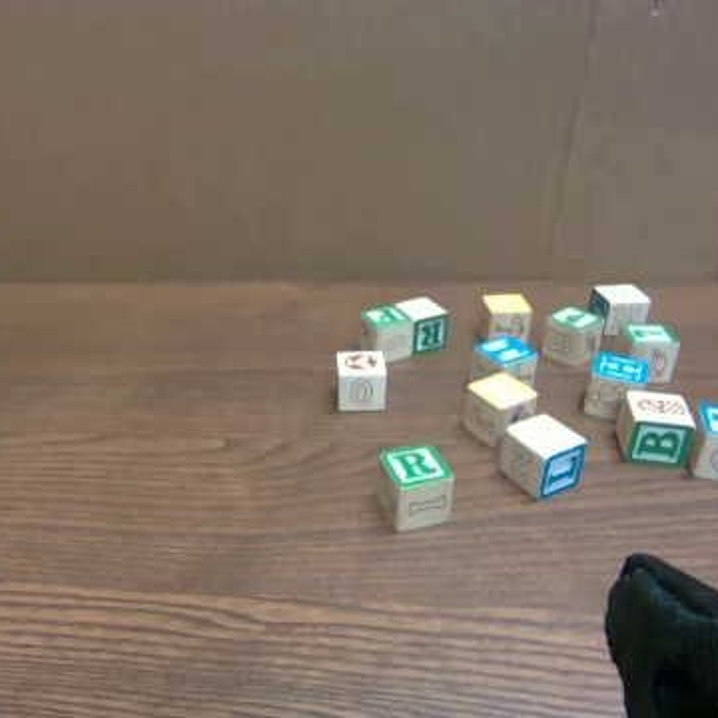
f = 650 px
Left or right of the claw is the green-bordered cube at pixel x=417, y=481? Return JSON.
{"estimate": "right"}
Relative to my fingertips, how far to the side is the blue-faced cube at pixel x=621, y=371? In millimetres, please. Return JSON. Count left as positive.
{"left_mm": -217}
